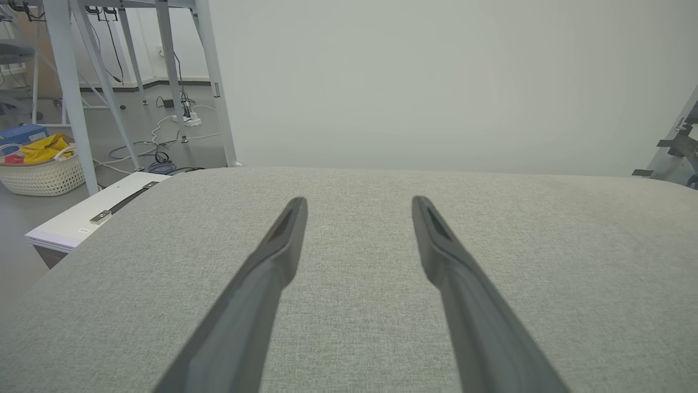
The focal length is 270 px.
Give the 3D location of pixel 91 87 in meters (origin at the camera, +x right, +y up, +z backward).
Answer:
(-2.182, 0.853, -2.164)

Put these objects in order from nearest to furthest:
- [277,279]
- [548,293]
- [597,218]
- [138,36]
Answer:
[277,279], [548,293], [597,218], [138,36]

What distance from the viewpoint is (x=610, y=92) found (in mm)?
614

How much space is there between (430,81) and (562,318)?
536 millimetres

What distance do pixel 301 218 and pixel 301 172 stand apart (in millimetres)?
387

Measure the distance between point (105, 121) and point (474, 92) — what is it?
2.38m

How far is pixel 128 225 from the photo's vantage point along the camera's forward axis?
342 mm

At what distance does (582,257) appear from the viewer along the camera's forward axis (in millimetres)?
292

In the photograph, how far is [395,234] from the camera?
316 millimetres

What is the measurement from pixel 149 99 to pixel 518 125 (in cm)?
288.9

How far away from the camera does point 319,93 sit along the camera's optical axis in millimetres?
647

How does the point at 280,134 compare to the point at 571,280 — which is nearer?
the point at 571,280

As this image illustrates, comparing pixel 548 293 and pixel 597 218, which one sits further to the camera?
pixel 597 218

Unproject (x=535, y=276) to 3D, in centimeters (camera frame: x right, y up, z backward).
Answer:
(19.4, -9.2, -26.9)

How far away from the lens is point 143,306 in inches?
9.21

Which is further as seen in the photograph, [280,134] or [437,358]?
[280,134]

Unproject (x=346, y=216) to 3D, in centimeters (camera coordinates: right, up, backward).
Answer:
(-0.2, -3.8, -34.4)

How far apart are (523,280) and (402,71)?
505mm

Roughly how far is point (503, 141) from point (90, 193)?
1.36 m

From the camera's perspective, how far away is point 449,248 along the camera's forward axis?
0.08m

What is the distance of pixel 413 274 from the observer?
268 mm

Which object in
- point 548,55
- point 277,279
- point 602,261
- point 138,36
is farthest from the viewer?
point 138,36

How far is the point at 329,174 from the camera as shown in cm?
46.4
